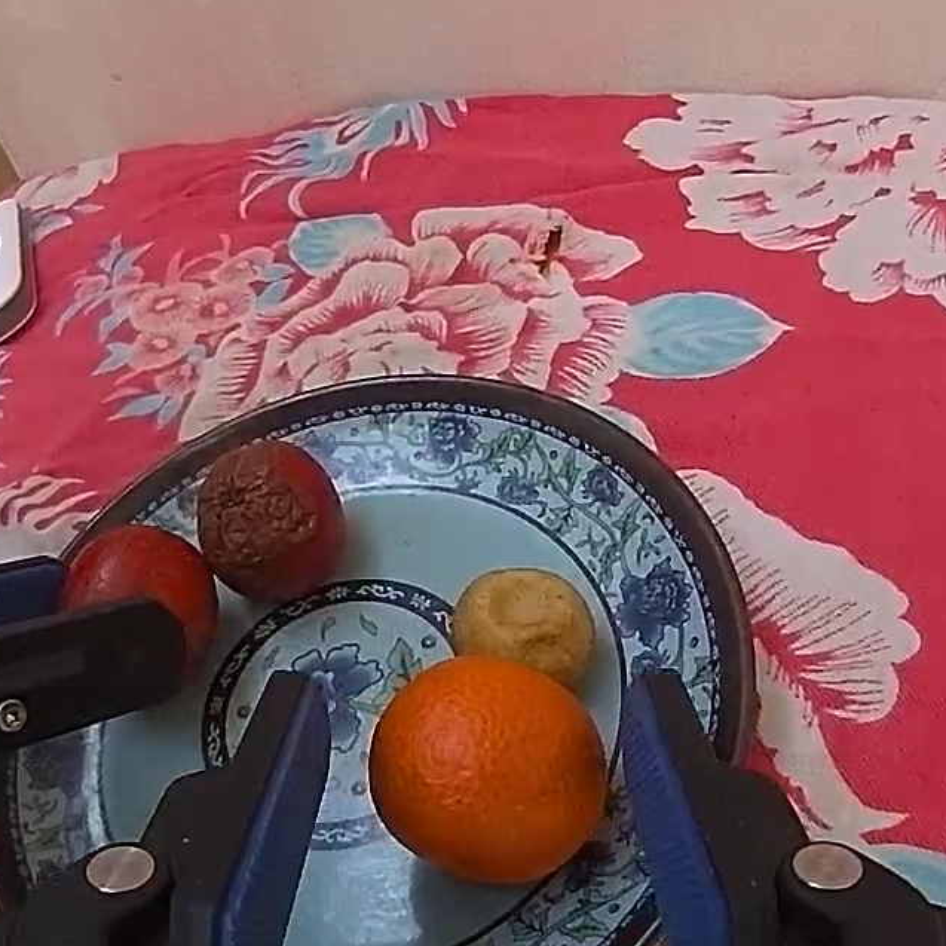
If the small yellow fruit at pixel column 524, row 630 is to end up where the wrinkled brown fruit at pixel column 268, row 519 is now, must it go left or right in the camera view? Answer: left
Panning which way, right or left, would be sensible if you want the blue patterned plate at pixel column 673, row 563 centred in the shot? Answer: right
